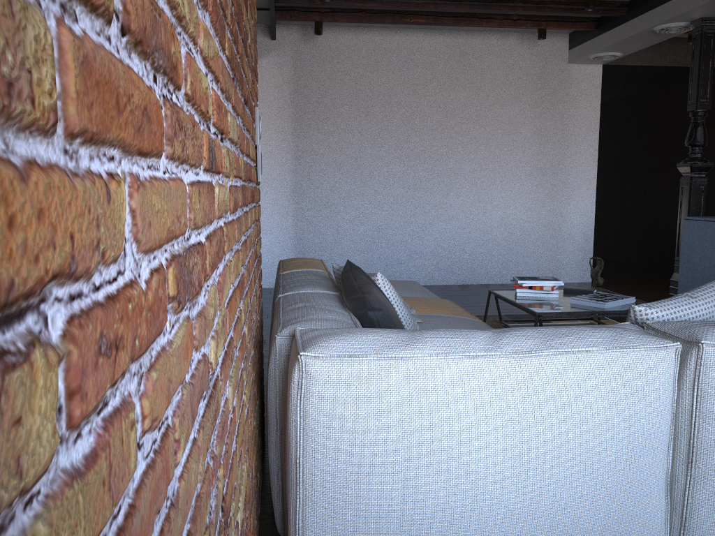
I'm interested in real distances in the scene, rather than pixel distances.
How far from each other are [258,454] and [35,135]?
74.7 inches

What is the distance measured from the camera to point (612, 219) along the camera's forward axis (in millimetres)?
9508

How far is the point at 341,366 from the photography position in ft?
4.99

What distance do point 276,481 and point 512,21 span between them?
5.39 m

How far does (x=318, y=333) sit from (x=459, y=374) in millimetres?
383

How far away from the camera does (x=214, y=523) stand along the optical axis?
77 cm

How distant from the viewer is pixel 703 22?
16.0ft

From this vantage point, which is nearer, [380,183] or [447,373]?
[447,373]

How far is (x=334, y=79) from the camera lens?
6.47 metres

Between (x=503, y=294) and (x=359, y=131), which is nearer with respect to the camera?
(x=503, y=294)

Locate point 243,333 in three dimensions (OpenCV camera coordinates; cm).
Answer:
(-26, 14, 141)

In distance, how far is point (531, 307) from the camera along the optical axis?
340 cm

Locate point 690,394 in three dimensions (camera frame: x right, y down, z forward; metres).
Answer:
(0.90, 0.33, 1.67)

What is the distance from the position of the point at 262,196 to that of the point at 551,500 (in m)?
5.37

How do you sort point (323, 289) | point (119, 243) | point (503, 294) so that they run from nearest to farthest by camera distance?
1. point (119, 243)
2. point (323, 289)
3. point (503, 294)

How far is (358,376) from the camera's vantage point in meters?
1.53

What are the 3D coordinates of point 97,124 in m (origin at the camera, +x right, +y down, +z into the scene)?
(-0.13, -0.07, 0.31)

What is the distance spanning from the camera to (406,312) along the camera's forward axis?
98.6 inches

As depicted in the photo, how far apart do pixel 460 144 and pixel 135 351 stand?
6624mm

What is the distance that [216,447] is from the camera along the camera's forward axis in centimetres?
82

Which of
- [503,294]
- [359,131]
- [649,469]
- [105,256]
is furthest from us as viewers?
[359,131]

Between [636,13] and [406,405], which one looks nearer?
[406,405]

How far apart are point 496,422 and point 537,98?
5.91 m
